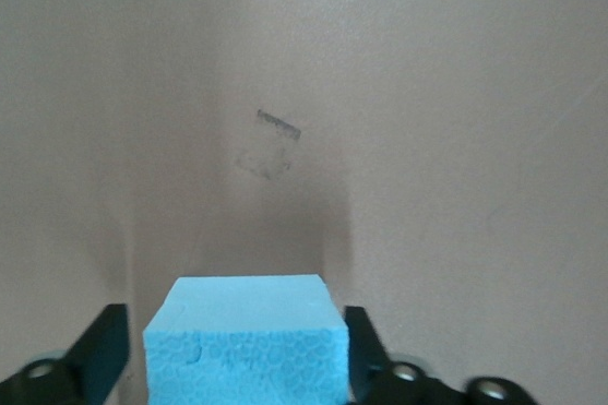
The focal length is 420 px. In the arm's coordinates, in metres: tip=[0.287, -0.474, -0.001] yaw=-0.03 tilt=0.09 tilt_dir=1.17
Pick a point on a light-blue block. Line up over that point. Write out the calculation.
Light-blue block: at (248, 353)
Where the gripper would land: (235, 338)
Offset right in the image ≈ 0.006 m
Offset up in the image ≈ 0.015 m (as if seen from straight overhead; perspective puts the point's pixel below the landing spot)
Image right, in the arm's axes = (cos(yaw), sin(yaw)) = (cos(-0.03), sin(-0.03)) = (1.000, -0.030)
Image up, in the arm's axes = (-sin(yaw), cos(yaw)) = (0.030, 1.000)
Move = offset right * image right + offset up * image up = 0.006 * (1.000, -0.030) + 0.015 * (0.030, 1.000) = (0.006, 0.015) m
New position = tip + move = (0.287, -0.474) + (0.006, 0.015) = (0.293, -0.459) m
Length of the move = sqrt(0.006^2 + 0.015^2) = 0.016 m
Lined up before the move (within 0.02 m)? 0.016 < 0.02, so yes
